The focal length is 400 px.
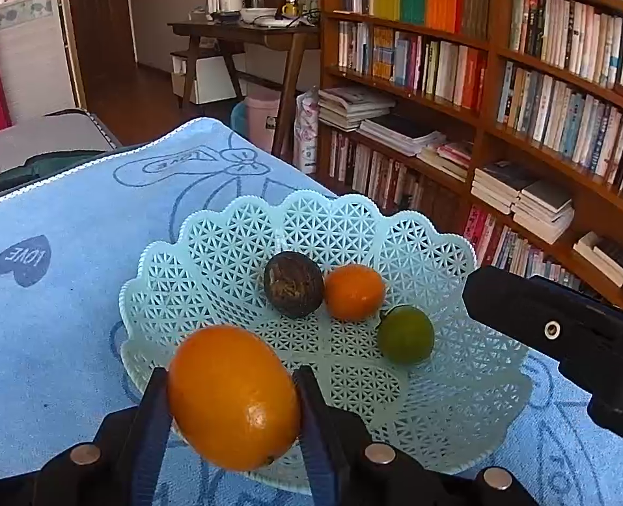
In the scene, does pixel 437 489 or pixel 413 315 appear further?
pixel 413 315

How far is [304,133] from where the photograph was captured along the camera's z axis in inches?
73.49

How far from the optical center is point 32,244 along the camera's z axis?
0.302 metres

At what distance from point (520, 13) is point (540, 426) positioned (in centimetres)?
123.2

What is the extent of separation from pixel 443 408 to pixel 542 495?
0.281 ft

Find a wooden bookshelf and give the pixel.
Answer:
[562, 106]

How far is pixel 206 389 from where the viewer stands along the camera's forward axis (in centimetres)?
9.5

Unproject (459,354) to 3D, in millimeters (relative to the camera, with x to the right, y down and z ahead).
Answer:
(90, 58, 223)

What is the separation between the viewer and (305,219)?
0.942 ft

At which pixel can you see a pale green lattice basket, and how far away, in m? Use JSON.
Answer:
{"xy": [444, 432], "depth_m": 0.174}

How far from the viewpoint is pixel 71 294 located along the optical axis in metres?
0.256

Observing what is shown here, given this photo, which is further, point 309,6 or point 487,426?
point 309,6

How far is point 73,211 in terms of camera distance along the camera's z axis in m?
0.344

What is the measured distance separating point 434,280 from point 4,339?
0.303 m

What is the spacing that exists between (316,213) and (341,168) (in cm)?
164.4

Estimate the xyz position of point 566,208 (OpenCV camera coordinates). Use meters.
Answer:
(0.837, -0.152, 1.107)

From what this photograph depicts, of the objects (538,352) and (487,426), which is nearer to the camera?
(487,426)

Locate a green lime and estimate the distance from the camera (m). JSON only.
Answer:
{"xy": [405, 335], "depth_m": 0.220}

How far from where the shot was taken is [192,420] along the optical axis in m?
0.094

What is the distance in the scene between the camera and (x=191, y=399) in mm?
95

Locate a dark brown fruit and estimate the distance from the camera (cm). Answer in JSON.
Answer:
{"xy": [292, 284], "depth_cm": 24.8}
